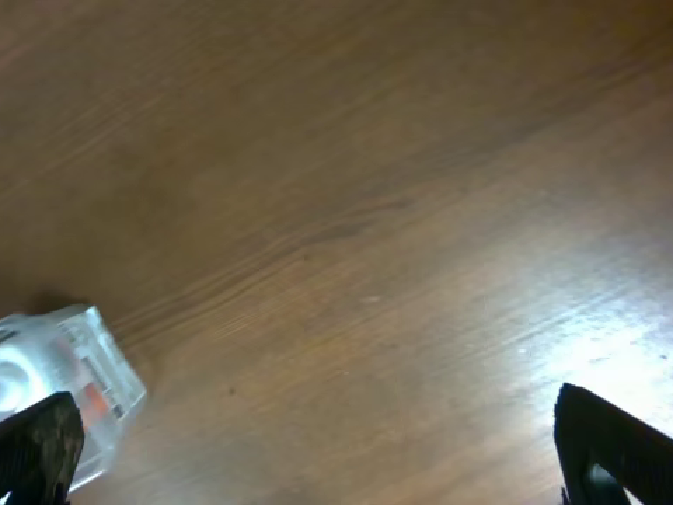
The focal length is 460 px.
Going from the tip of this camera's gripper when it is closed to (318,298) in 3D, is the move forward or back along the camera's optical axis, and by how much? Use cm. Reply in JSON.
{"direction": "forward", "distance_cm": 30.2}

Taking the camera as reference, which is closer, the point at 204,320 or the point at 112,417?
the point at 112,417

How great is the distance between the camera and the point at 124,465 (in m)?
0.419

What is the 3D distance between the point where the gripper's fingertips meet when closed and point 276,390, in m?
0.330

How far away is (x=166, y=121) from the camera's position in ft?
1.235

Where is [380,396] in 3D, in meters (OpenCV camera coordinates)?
(0.038, 0.128, 0.409)

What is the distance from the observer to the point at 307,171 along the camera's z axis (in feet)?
1.255

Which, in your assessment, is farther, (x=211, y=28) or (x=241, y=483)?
(x=241, y=483)

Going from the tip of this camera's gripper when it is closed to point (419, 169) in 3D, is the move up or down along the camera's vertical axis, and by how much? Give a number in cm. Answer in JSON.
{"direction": "up", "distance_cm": 10.3}

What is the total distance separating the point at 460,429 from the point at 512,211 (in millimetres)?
197

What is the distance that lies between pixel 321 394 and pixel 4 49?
410mm

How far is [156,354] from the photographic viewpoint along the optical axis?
404 millimetres

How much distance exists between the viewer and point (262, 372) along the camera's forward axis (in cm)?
40.6

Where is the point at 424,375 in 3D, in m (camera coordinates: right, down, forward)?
(0.076, 0.108, 0.407)

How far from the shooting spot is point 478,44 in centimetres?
37.0

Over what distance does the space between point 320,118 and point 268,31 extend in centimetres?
8.2

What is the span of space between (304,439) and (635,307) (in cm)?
30.6

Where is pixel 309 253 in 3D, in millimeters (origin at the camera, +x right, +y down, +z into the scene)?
(-24, 1, 392)

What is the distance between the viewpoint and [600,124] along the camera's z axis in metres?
0.378

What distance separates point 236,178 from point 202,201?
0.116 ft

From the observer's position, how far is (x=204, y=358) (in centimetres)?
40.5

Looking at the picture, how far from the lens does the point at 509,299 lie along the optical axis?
39.7 cm

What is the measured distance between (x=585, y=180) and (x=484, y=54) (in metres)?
0.131

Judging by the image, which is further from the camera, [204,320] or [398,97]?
[204,320]

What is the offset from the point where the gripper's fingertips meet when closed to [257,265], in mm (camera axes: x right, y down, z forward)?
(-62, -23, 298)
